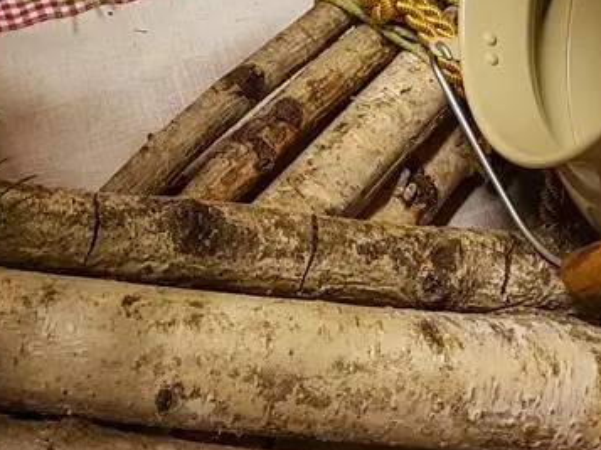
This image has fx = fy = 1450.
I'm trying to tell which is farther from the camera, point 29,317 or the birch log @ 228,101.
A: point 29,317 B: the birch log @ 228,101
B
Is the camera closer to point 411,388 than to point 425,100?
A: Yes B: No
A
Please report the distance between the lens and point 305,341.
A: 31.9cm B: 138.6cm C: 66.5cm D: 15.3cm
C
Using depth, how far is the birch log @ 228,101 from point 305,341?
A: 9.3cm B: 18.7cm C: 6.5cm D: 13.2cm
B
